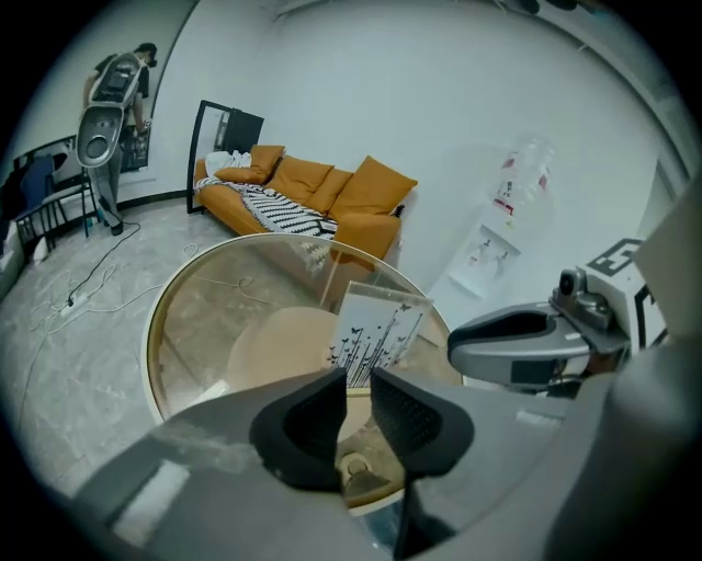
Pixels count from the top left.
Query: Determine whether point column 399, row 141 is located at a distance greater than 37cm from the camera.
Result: yes
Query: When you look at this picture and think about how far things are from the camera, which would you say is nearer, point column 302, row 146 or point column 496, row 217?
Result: point column 496, row 217
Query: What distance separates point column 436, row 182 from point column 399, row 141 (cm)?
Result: roughly 34.4cm
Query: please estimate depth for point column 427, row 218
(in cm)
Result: roughly 94.0cm
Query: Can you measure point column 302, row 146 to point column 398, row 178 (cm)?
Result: roughly 89.2cm
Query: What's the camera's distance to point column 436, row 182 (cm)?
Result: roughly 83.6cm
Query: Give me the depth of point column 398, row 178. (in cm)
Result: roughly 85.1cm
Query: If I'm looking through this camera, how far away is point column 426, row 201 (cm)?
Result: roughly 90.3cm
